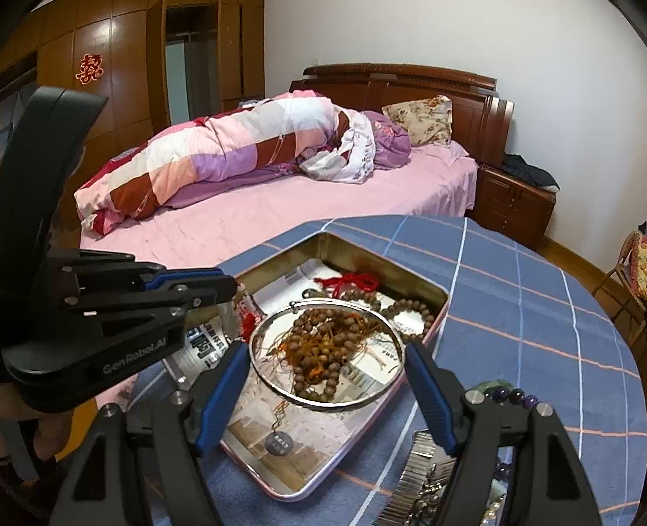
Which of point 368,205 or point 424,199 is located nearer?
point 368,205

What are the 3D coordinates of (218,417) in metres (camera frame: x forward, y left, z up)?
(0.070, 0.034, -0.049)

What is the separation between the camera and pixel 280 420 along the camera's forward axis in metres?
0.159

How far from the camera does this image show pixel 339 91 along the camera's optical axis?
6.341 feet

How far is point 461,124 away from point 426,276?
1.643 m

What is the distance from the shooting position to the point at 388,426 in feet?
0.527

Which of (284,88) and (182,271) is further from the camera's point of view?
(284,88)

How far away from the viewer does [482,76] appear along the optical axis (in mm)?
1208

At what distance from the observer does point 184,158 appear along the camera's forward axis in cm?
73.9

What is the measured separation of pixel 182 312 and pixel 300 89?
2.752 metres

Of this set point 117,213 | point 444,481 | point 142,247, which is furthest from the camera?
point 117,213

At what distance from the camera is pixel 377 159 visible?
3.520 feet

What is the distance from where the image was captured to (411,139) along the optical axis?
1.426 metres

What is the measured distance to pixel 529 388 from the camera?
0.547ft

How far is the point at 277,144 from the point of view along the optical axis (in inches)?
34.09

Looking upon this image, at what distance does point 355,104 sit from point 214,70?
65.86 inches

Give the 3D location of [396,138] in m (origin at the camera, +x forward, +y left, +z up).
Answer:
(1.109, -0.338, 0.585)

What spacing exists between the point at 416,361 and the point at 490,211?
1.682 m

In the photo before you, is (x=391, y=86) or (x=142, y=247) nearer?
(x=142, y=247)

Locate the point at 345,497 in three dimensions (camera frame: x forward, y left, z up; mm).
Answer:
(118, -14, -148)

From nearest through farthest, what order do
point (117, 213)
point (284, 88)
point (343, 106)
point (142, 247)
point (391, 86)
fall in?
point (142, 247) < point (117, 213) < point (391, 86) < point (343, 106) < point (284, 88)

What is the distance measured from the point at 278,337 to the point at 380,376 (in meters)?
0.089

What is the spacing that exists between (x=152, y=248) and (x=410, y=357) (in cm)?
71.1
